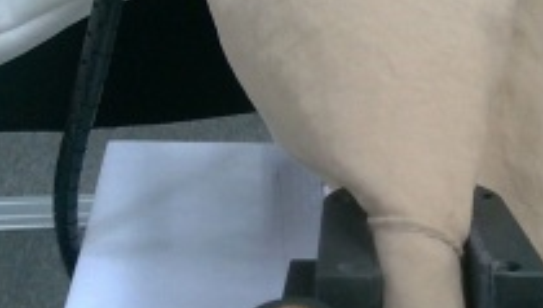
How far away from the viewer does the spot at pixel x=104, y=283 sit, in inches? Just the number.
11.3
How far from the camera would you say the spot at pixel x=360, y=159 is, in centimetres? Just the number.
8.9
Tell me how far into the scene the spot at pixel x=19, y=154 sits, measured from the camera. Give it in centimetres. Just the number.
138.1
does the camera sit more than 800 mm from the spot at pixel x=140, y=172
No
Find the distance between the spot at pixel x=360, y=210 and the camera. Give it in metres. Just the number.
0.095
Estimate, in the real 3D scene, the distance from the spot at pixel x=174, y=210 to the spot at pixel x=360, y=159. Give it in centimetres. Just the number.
24.7
